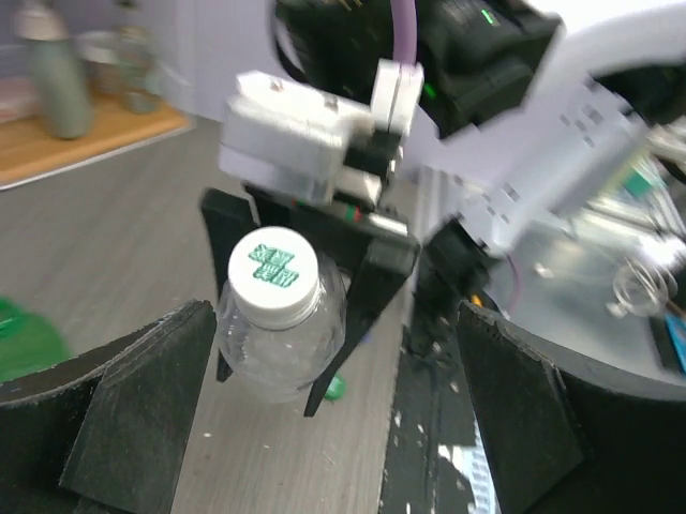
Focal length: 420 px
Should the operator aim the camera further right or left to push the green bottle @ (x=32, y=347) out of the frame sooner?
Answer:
right
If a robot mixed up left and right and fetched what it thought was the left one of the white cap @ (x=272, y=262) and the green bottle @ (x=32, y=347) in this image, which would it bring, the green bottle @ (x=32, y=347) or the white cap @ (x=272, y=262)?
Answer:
the white cap
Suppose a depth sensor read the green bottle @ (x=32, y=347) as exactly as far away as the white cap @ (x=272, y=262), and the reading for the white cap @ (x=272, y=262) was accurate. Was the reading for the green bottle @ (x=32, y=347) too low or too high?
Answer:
too low
